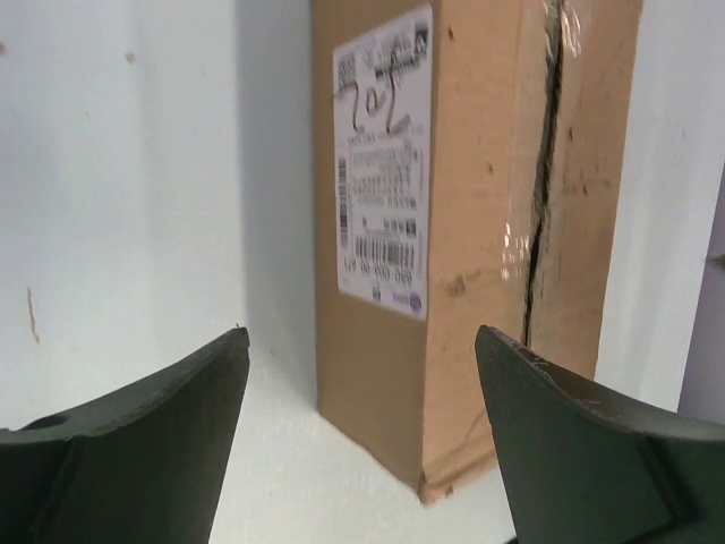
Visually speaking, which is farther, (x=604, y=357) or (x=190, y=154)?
(x=604, y=357)

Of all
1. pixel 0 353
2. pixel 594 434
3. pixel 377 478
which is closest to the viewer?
pixel 594 434

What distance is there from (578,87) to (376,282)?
155 mm

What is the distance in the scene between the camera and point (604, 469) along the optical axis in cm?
6.9

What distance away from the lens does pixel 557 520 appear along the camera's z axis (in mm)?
87

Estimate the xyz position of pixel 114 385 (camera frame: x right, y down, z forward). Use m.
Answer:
(-0.129, 0.057, 0.225)

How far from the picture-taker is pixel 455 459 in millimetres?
237

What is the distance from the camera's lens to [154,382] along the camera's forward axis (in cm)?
9.7

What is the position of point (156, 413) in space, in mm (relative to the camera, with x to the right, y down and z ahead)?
(-40, 26, 84)

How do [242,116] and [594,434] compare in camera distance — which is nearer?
[594,434]

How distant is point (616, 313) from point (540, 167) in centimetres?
38.9

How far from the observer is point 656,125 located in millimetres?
517

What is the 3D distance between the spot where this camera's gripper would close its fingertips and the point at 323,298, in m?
0.129

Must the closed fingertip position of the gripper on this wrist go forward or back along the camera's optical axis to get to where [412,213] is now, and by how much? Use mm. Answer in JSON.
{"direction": "forward", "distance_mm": 50}

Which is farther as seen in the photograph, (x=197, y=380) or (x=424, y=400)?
(x=424, y=400)

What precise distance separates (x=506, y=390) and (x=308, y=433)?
0.215m

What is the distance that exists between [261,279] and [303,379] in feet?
0.246

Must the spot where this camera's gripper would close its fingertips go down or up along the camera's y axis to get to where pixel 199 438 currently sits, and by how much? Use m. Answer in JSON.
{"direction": "down", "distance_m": 0.021}

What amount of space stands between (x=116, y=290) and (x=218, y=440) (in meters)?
0.136

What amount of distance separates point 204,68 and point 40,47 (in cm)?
6.8

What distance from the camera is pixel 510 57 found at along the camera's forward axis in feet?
0.670

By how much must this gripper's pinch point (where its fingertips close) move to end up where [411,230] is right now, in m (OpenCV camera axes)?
(0.022, -0.038, 0.052)

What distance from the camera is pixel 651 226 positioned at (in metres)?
0.558

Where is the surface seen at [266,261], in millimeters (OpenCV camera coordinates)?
(-59, -9, 262)

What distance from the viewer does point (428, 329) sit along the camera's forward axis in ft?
0.683

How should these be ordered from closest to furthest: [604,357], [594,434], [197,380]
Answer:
[594,434] → [197,380] → [604,357]

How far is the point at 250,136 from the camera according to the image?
243mm
